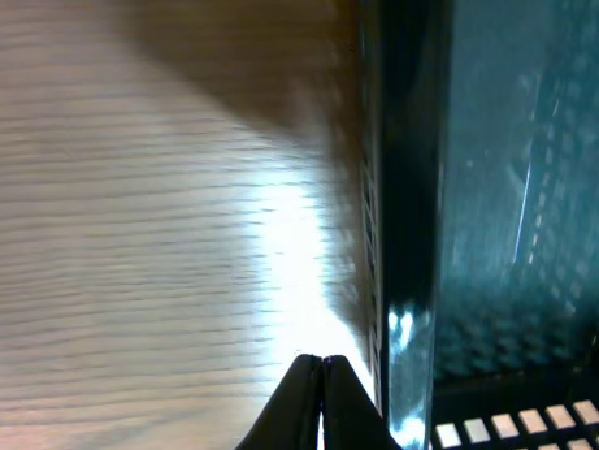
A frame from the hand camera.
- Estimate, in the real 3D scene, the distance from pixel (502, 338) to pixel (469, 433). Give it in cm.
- Roughly 4 centimeters.
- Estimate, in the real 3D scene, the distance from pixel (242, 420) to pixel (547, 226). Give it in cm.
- Roughly 15 centimeters.
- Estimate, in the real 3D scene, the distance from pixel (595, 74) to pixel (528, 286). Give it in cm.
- Roughly 8 centimeters.
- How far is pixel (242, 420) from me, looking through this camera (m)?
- It's about 0.19 meters away.
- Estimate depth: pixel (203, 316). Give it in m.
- It's about 0.16 meters away.
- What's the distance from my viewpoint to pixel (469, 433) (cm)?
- About 17 centimeters.
